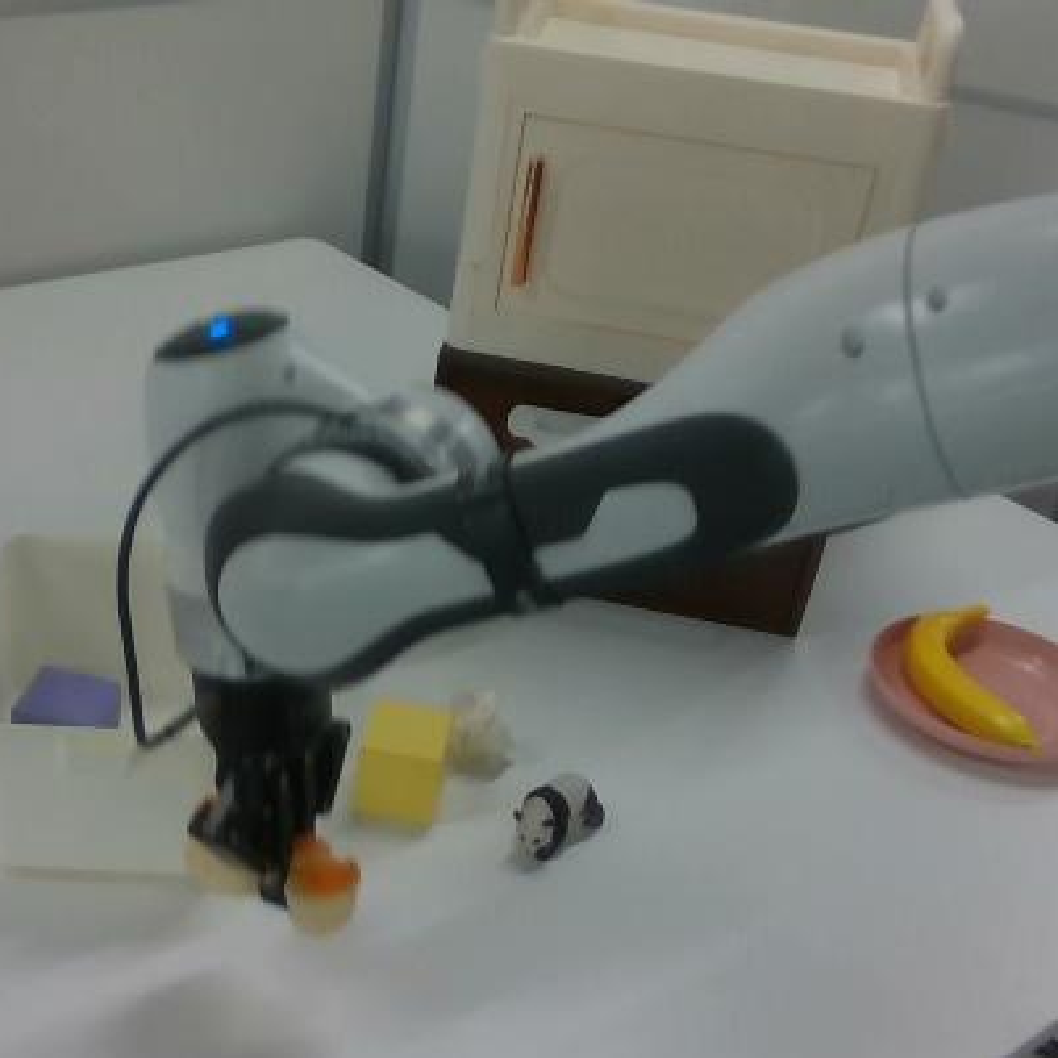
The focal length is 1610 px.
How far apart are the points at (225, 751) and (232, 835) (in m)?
0.046
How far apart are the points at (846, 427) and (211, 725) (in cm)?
39.1
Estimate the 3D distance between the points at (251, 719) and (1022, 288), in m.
0.436
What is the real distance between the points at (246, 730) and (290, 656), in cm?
17.4
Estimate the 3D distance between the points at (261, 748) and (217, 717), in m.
0.029
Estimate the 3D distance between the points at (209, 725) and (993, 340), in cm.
45.0
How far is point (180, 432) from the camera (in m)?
0.761
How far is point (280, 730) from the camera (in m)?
0.852
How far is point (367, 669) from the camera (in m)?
0.692
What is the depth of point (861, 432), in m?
0.600
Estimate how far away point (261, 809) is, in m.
0.888
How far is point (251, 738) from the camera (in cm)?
85.4
